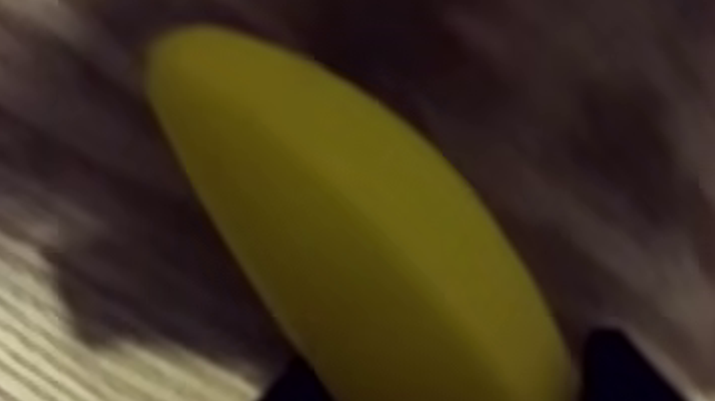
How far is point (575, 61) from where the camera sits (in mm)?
101

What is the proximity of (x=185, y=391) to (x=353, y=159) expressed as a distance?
0.069m

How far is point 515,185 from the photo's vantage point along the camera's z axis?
0.112m

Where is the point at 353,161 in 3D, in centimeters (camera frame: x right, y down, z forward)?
(0.0, -0.4, 8.8)

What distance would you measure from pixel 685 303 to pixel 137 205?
90mm

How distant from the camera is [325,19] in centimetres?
10.1

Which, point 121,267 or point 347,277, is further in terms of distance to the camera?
point 121,267

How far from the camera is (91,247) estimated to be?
12.3cm

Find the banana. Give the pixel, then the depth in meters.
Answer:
[371, 245], 0.088 meters

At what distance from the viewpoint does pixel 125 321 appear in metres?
0.130

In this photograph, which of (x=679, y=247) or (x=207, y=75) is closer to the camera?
(x=207, y=75)

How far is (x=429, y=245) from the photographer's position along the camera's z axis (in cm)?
8.8

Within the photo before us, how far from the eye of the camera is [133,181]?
0.381 feet

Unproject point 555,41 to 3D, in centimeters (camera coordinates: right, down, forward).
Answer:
(2.6, -2.1, 10.0)

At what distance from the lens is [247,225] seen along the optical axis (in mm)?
92

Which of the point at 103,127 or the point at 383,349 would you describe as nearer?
the point at 383,349

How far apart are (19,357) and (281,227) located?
76mm
